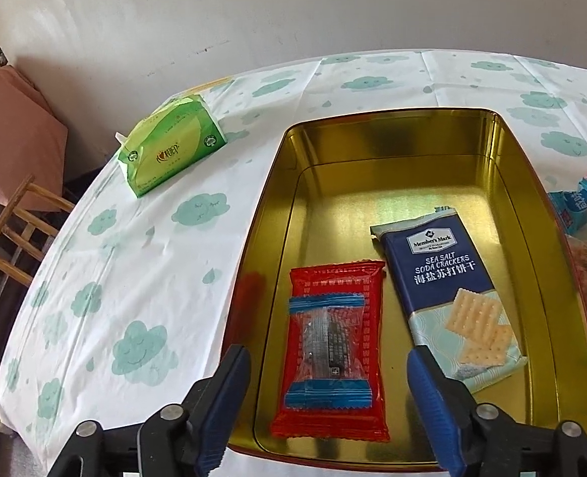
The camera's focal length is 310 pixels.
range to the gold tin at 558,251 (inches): 4.8
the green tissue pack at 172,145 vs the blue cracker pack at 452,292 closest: blue cracker pack
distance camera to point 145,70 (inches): 49.7
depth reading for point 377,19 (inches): 34.7
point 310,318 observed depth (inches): 6.0
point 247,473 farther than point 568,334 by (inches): 1.4
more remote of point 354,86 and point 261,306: point 354,86
